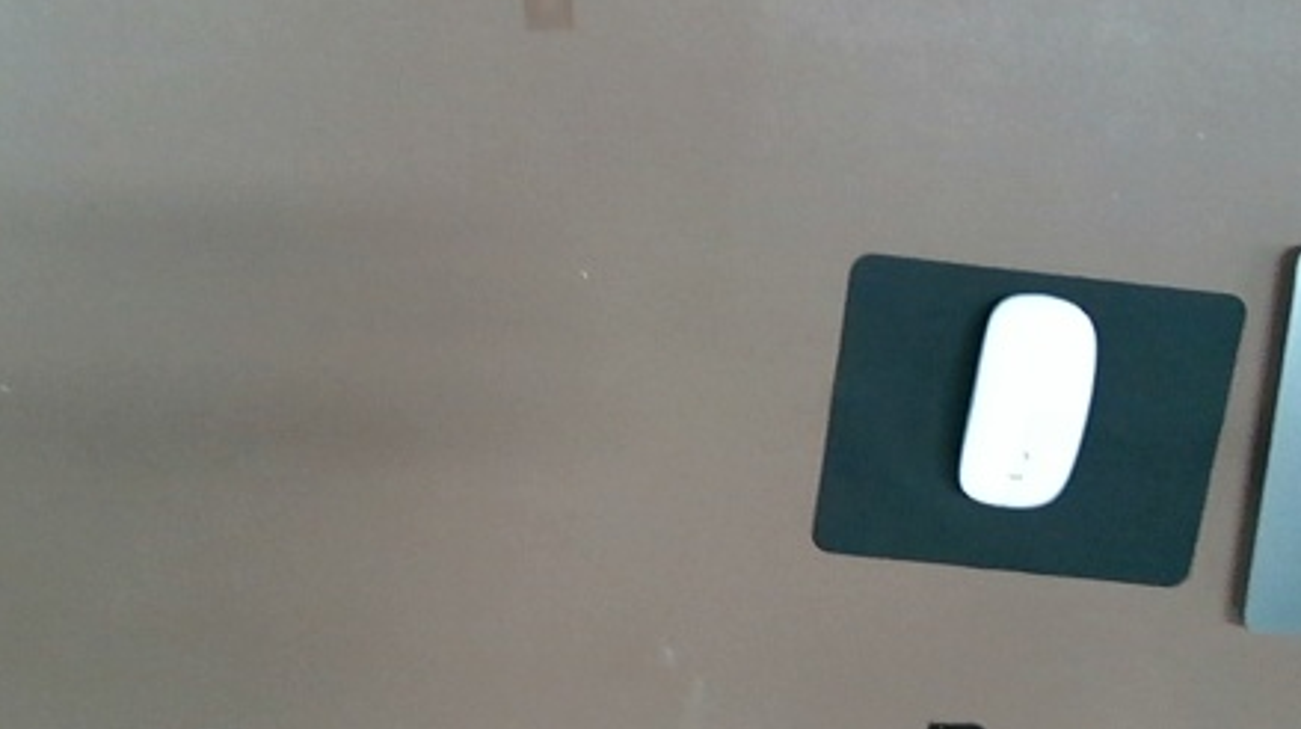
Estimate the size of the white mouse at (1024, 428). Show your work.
True size ≈ 11.3 cm
Edge pixels: (1009, 508), (1051, 296)
Size in the image = √((1051 − 1009)² + (508 − 296)²) = 216 px
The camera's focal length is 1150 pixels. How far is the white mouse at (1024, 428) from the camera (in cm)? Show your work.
Distance from the camera = focal length × true size / size in the image = 1150 × 11.3 / 216 = 60.2 cm
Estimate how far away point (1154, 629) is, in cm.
62.4
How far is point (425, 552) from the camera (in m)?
0.61
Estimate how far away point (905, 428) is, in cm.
60.2
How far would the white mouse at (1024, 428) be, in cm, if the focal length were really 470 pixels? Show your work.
Distance from the camera = focal length × true size / size in the image = 470 × 11.3 / 216 = 24.6 cm
